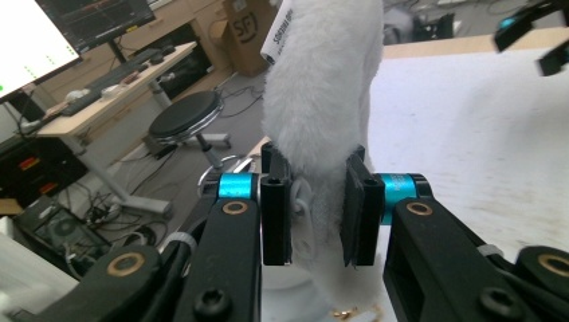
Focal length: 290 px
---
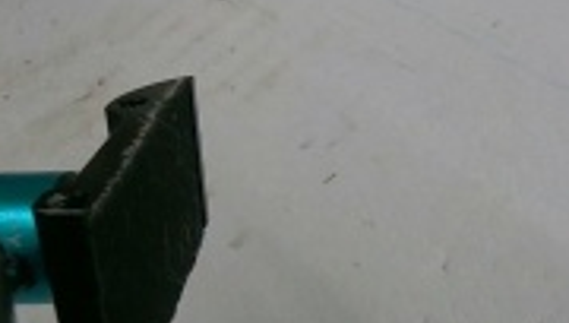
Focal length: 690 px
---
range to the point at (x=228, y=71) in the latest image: 23.2 centimetres
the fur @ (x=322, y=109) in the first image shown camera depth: 9.6 centimetres
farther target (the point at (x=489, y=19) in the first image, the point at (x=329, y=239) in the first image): the point at (x=489, y=19) in the first image
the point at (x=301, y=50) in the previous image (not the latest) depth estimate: 9.8 centimetres
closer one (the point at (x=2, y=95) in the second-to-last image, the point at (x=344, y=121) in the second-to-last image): the point at (x=344, y=121) in the second-to-last image
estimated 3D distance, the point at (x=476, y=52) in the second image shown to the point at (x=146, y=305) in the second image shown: 16.8 centimetres
